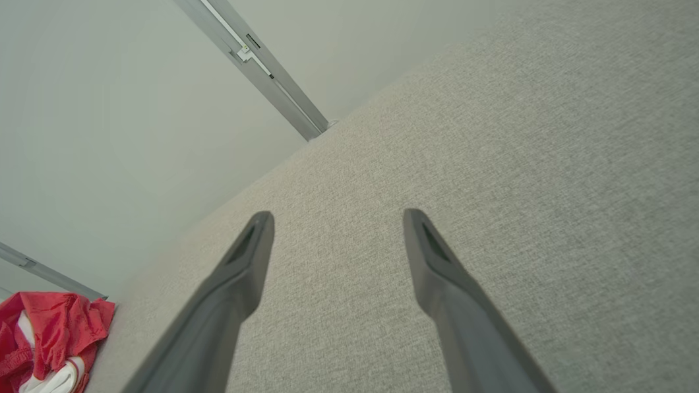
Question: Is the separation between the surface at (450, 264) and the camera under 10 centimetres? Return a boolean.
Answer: True

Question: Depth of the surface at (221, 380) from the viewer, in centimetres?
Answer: 6.7 centimetres

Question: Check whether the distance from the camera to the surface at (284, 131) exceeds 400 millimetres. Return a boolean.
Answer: True

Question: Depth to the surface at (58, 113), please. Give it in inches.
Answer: 27.3 inches

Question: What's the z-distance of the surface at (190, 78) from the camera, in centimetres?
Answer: 68.3 centimetres

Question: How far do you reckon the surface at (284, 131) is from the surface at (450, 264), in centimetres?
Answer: 74.5 centimetres

